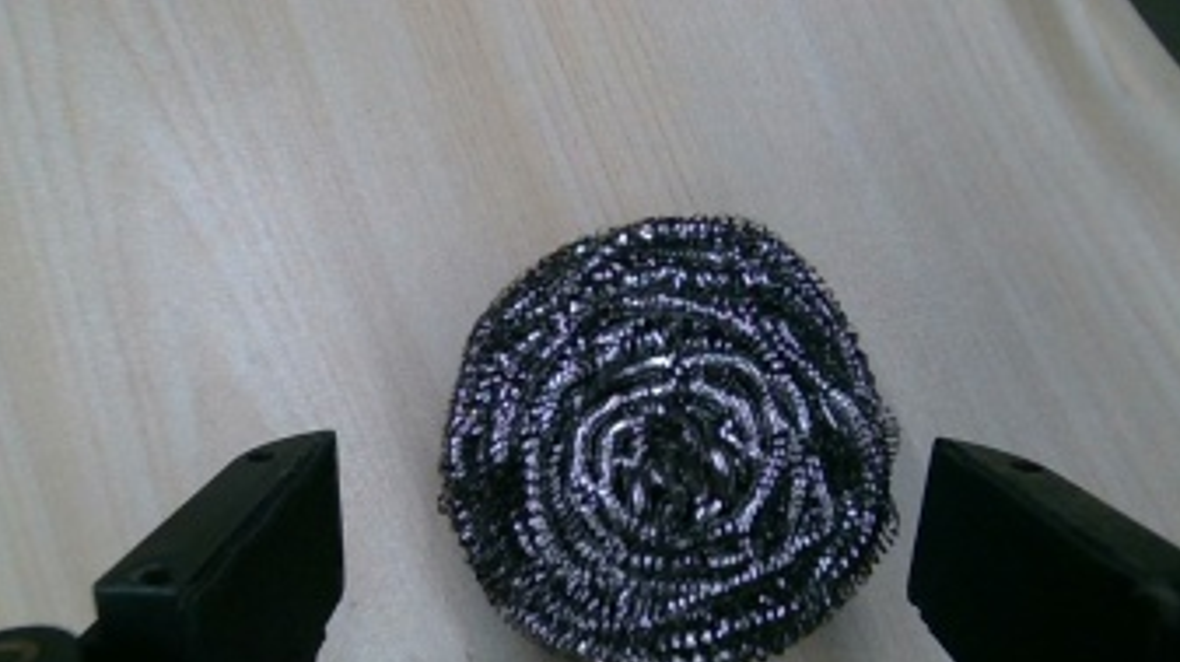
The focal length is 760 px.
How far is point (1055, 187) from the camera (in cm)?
12.4
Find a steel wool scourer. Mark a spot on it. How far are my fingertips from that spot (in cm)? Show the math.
Where the fingertips would meet: at (612, 460), depth ~ 11.2 cm
Steel wool scourer: at (670, 443), depth ~ 8.8 cm
Ahead = object depth - fingertip depth = 8.8 - 11.2 = -2.4 cm
Right of the fingertips ~ 0.5 cm
Down from the fingertips ~ -0.3 cm
Straight-line distance = sqrt(ahead**2 + right**2 + down**2) = sqrt((-2.4)**2 + 0.5**2 + (-0.3)**2) = 2.5 cm
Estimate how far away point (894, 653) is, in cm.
12.3
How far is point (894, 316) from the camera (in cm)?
12.5
